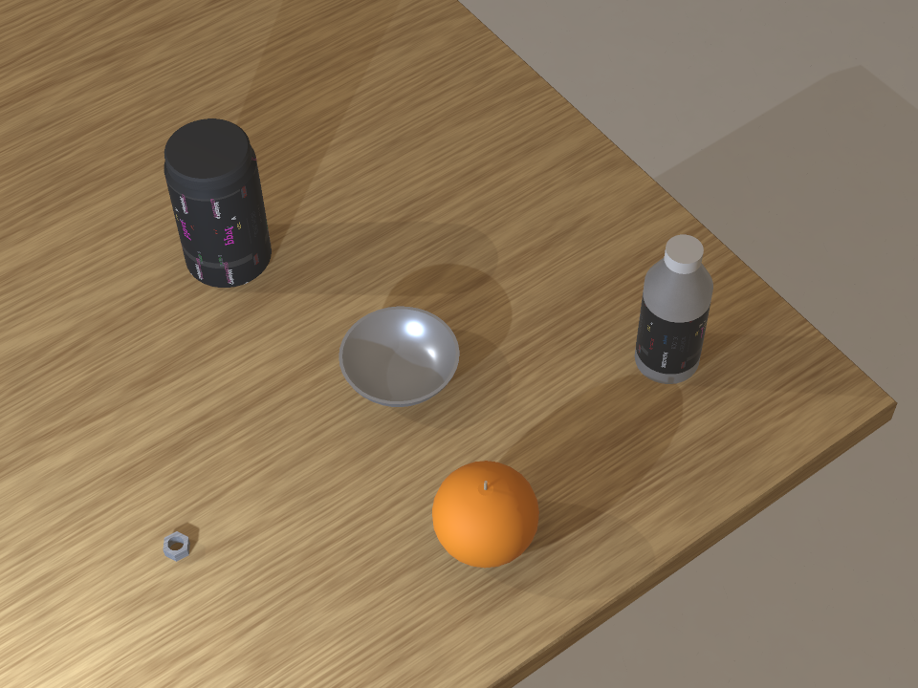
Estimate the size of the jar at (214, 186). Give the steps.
True size ≈ 15.6 cm
Edge pixels: (201, 119), (234, 286)
Size in the image = √((234 - 201)² + (286 - 119)²) = 170 px
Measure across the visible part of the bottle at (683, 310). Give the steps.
True size ≈ 5.4 cm
Edge pixels: (642, 304), (708, 314)
Size in the image = √((708 - 642)² + (314 - 304)²) = 67 px
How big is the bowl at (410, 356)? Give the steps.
True size ≈ 10.2 cm
Edge pixels: (338, 356), (458, 356)
Size in the image = 458 - 338 = 120 px
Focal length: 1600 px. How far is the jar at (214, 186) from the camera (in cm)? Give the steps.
Distance from the camera = focal length × true size / size in the image = 1600 × 15.6 / 170 = 146.8 cm
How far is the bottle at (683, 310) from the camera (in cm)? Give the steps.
Distance from the camera = focal length × true size / size in the image = 1600 × 5.4 / 67 = 129.0 cm
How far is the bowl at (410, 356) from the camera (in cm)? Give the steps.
Distance from the camera = focal length × true size / size in the image = 1600 × 10.2 / 120 = 136.0 cm
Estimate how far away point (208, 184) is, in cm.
132.5
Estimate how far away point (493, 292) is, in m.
1.433
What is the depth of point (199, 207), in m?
1.345
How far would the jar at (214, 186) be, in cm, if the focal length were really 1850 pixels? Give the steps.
Distance from the camera = focal length × true size / size in the image = 1850 × 15.6 / 170 = 169.8 cm
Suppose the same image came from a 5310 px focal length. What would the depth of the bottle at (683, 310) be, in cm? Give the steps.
Distance from the camera = focal length × true size / size in the image = 5310 × 5.4 / 67 = 428.0 cm
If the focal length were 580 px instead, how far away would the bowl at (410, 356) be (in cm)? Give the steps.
Distance from the camera = focal length × true size / size in the image = 580 × 10.2 / 120 = 49.3 cm
